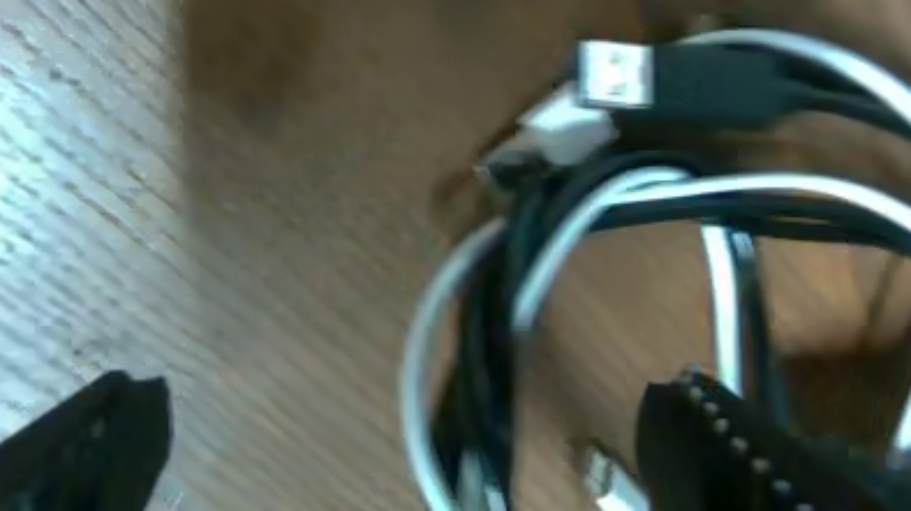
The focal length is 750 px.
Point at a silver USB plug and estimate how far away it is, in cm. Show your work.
Location: (613, 75)
Edges: (579, 73), (653, 73)
Apparent size = 653 - 579 = 74 px
True size ≈ 1.4 cm
Distance from the camera = focal length × true size / apparent size = 750 × 1.4 / 74 = 14.2 cm
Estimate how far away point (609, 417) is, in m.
0.176
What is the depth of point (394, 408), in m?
0.160
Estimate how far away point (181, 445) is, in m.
0.150
